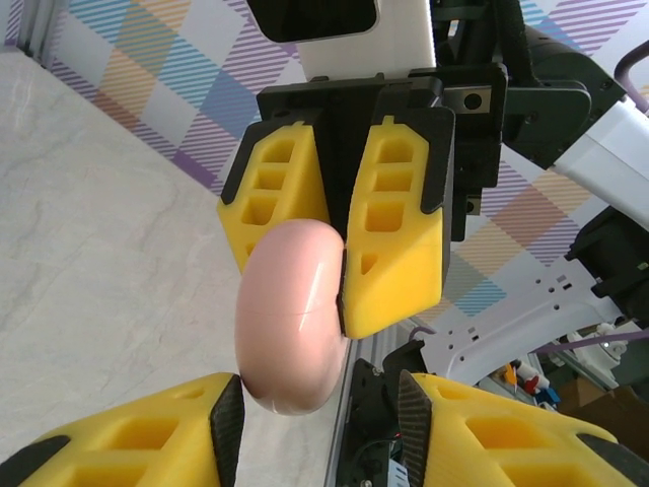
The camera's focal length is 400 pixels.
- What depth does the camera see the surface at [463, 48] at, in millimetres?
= 218
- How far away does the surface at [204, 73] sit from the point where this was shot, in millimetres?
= 680
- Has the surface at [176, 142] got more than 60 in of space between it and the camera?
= No.
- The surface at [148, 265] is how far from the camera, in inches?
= 20.0
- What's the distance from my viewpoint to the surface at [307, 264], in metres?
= 0.089
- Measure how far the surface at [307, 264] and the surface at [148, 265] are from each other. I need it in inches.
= 18.6
